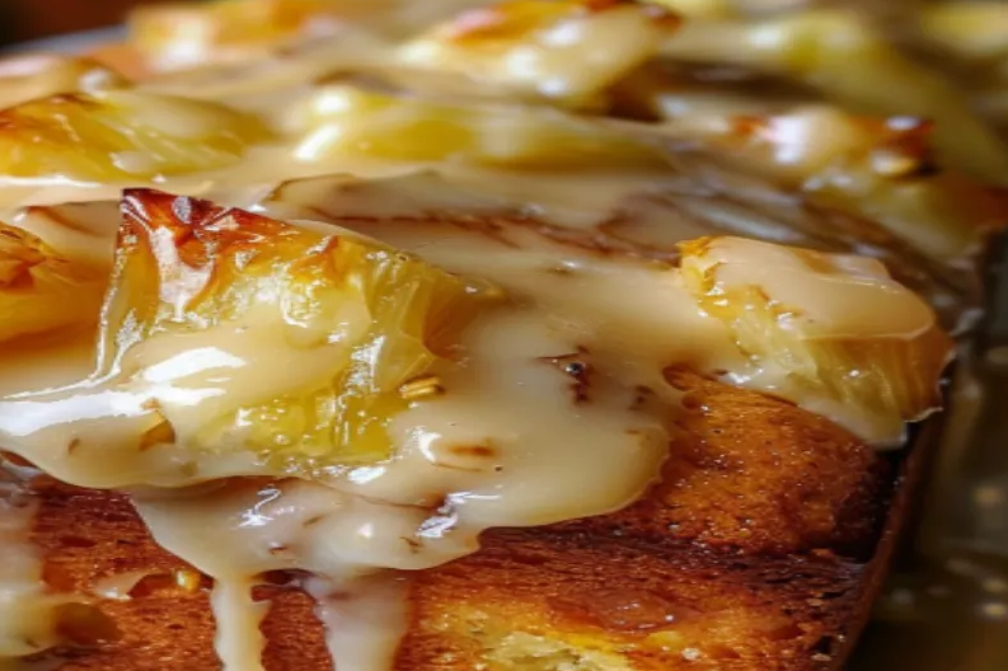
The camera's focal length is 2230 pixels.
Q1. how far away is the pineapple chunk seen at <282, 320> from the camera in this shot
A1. 0.165 m.

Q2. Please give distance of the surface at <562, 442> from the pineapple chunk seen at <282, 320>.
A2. 0.022 m.

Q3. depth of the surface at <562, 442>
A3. 0.163 m.

